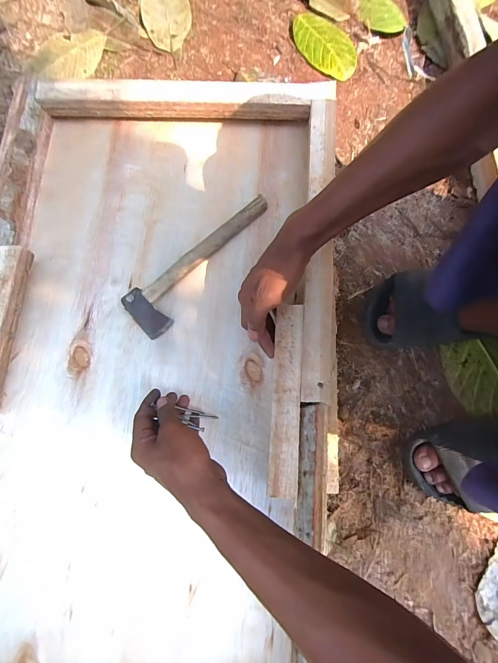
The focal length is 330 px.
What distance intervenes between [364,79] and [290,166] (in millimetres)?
294

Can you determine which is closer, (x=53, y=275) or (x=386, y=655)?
(x=386, y=655)

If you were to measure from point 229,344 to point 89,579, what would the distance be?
1.137 feet

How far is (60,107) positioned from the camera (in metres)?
0.528

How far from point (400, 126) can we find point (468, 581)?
57.1cm

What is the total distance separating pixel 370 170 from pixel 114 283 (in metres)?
0.378

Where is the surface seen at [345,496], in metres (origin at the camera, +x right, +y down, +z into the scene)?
(0.137, 0.235, 0.477)

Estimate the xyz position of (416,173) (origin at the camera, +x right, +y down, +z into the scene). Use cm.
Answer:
(16.0, -15.0, 31.8)

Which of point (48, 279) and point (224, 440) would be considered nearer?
point (224, 440)

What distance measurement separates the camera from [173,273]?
1.584 ft

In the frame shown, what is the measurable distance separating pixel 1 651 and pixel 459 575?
60.1 cm

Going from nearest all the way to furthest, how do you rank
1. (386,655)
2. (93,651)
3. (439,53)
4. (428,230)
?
(386,655) < (93,651) < (428,230) < (439,53)

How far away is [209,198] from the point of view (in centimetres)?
53.2

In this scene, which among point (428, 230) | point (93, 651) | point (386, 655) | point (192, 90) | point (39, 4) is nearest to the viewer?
point (386, 655)

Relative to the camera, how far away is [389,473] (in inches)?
18.92

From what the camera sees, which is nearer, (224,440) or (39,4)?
(224,440)

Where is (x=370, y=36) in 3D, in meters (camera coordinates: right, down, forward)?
(0.240, -0.582, 0.658)

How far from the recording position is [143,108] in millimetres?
524

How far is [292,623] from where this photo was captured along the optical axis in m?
0.247

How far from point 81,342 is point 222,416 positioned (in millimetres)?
233

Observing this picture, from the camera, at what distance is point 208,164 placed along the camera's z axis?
1.771 ft

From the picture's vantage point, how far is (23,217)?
0.506m

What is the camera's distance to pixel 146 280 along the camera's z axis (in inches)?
19.68
